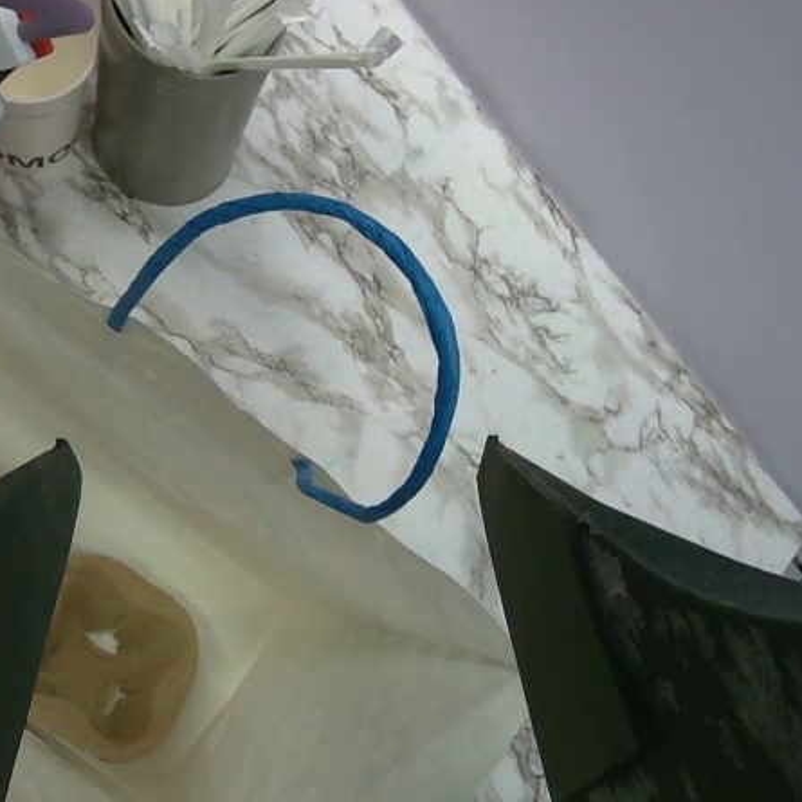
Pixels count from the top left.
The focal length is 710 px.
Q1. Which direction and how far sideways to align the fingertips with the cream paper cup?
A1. left by 16.1cm

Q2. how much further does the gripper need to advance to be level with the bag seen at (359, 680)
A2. about 1.6cm

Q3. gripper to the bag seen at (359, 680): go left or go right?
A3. right

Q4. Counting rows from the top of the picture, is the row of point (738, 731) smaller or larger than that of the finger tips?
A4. larger

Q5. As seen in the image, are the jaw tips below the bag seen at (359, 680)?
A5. no

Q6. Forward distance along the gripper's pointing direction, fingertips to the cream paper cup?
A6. about 31.8cm

